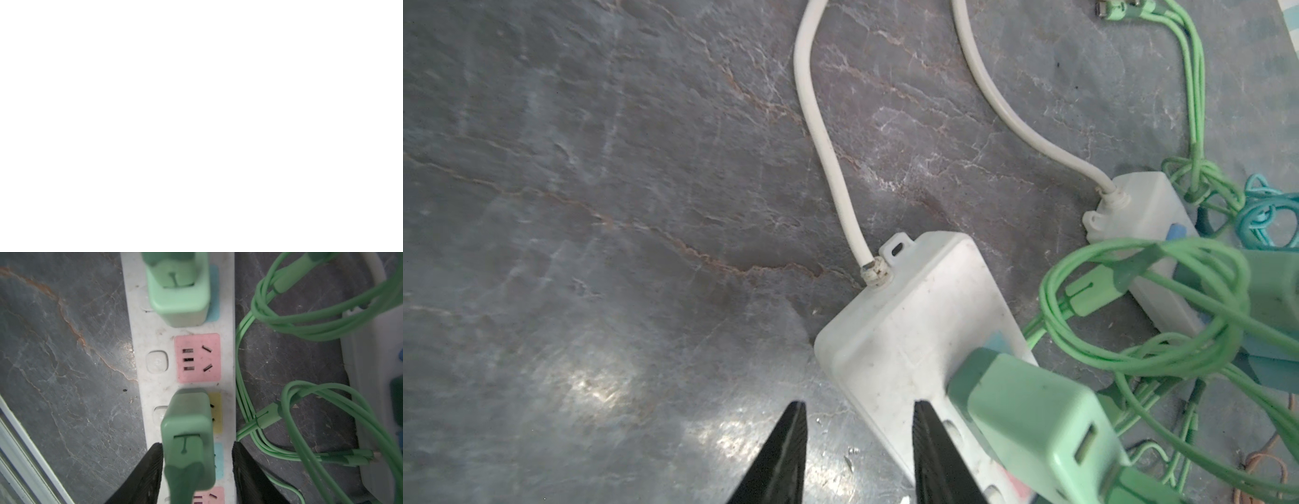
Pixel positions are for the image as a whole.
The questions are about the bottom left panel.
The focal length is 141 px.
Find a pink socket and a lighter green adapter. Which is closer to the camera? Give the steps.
Pink socket: at (197, 357), depth ~ 10.7 cm
Lighter green adapter: at (179, 296), depth ~ 5.6 cm
Depths: 5.6 < 10.7
Closer to the camera: lighter green adapter
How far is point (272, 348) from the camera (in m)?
0.134
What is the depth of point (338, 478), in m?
0.159
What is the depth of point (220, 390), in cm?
11.1
